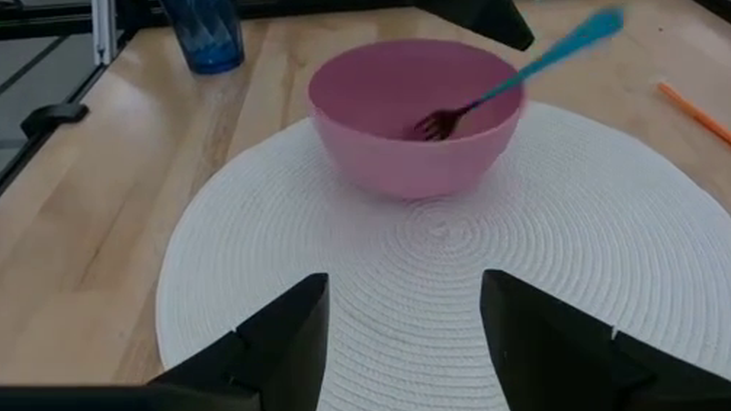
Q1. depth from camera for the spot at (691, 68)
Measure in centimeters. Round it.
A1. 46 centimeters

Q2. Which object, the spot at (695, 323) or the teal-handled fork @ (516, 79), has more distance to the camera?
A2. The teal-handled fork @ (516, 79)

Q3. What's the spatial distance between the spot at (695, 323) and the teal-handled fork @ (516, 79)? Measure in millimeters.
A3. 176 millimeters

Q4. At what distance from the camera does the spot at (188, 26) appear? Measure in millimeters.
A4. 488 millimeters

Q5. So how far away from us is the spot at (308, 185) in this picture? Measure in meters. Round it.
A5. 0.36 meters

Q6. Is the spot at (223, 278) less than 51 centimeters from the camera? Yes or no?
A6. Yes

